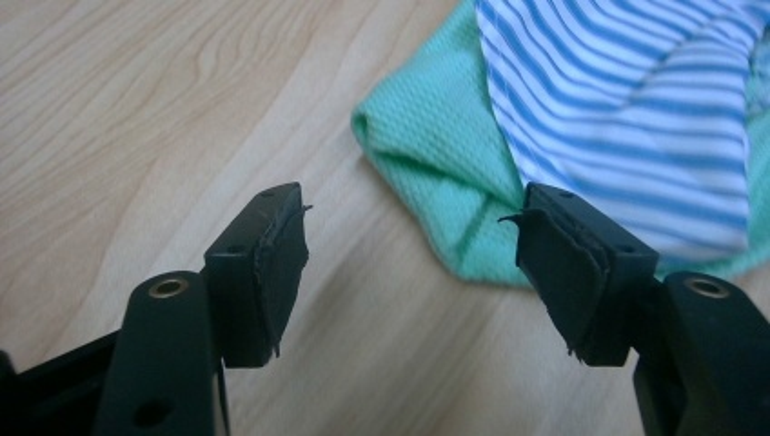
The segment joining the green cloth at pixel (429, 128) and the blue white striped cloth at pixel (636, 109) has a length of 73 mm.
